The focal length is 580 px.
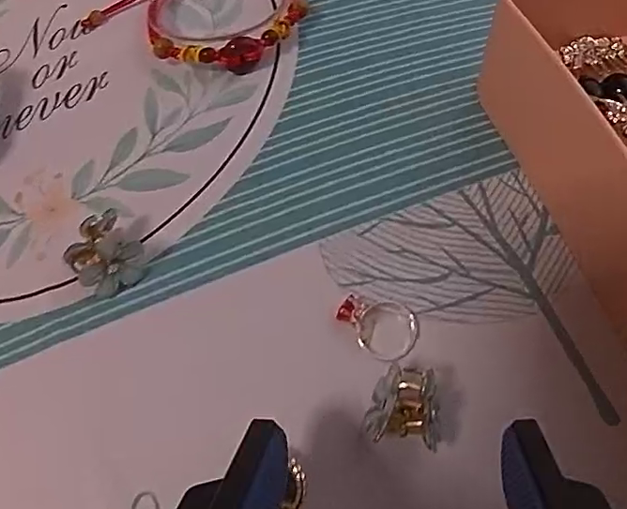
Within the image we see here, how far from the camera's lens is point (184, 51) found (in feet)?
0.630

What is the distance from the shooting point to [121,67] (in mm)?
205

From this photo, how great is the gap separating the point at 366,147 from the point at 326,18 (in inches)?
2.54

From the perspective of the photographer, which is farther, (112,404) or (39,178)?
(39,178)

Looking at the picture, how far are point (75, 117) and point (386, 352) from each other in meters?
0.139

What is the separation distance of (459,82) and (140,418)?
0.502 ft

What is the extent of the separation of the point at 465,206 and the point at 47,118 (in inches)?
6.06

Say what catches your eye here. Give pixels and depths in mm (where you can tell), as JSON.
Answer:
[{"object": "red-stone ring", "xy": [381, 325]}, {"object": "pink tray", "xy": [609, 213], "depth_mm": 139}, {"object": "flower earring", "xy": [407, 410], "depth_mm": 139}, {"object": "red bracelet", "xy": [224, 16]}, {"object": "blue flower clip", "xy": [109, 255], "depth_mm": 158}, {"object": "gold brooch", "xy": [292, 496]}]

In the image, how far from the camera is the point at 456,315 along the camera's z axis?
6.26 inches

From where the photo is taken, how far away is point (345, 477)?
141 millimetres

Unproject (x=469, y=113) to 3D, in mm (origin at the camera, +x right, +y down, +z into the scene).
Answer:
(53, -49, 190)

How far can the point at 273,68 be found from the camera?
0.201m

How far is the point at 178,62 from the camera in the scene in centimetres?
20.4

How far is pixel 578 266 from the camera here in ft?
0.536

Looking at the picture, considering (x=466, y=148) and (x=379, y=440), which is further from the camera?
(x=466, y=148)

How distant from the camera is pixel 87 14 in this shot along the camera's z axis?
0.221m

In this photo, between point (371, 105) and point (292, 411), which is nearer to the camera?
point (292, 411)

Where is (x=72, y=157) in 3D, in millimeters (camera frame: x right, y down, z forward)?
(-85, -34, 189)
